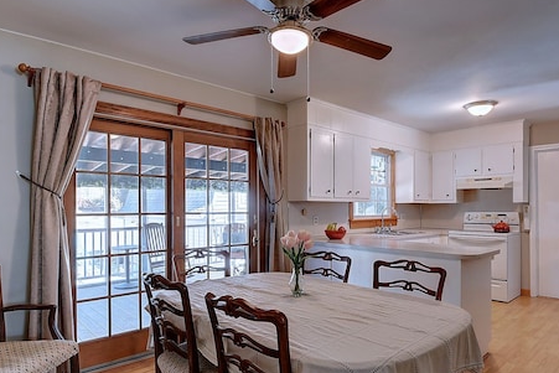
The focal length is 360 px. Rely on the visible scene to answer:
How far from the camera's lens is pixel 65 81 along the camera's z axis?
2.78m

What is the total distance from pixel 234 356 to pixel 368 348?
0.54 meters

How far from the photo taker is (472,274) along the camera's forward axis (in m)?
2.80

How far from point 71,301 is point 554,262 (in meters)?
5.75

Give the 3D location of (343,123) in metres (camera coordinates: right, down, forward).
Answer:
(0.79, -0.76, 4.39)

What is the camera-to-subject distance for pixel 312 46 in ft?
9.09

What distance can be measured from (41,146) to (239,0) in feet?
5.68

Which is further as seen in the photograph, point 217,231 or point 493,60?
point 217,231

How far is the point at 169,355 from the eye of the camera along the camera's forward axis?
6.86 feet

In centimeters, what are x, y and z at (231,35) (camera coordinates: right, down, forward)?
(-26, -82, 205)

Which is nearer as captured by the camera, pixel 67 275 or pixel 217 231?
pixel 67 275

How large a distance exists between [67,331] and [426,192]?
16.4 feet

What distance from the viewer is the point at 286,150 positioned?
4.23 meters

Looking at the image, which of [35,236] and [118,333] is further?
[118,333]

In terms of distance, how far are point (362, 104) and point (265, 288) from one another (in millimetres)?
2695

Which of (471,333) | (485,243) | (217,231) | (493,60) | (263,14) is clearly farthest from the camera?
(485,243)

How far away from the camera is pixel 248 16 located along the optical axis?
7.82 ft

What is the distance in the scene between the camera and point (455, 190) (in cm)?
545

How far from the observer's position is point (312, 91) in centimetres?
383

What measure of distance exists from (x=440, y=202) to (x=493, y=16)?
383 cm

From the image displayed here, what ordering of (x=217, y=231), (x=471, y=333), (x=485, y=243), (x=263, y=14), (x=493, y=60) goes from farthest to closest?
(x=485, y=243) → (x=217, y=231) → (x=493, y=60) → (x=263, y=14) → (x=471, y=333)

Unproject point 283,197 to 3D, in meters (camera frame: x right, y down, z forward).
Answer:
(0.05, 0.13, 4.12)

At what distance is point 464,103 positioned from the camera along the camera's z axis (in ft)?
13.5
